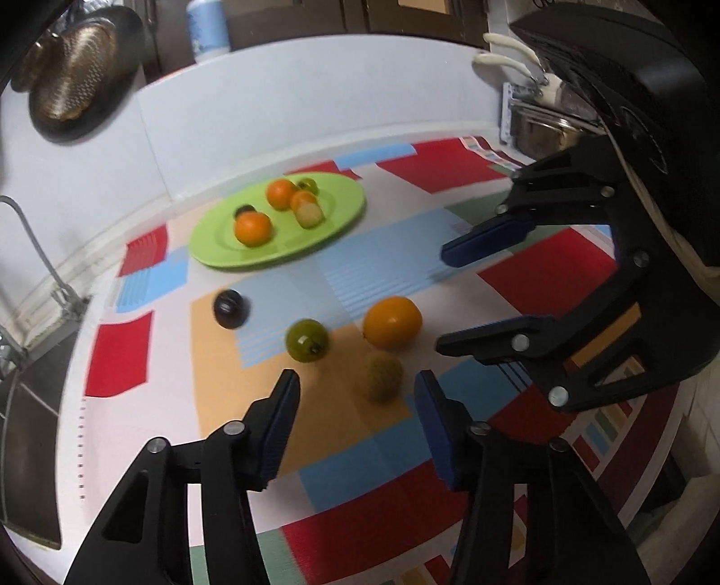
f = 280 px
Suppose a camera move to centre the green plate at pixel [213, 244] is too small. Which side of centre will the green plate at pixel [213, 244] still be on, left or right?
Left.
If one arm comes in from the left edge of the photo and another from the right, which arm is nearer to the green plate at pixel [213, 244], right or left?
Left.
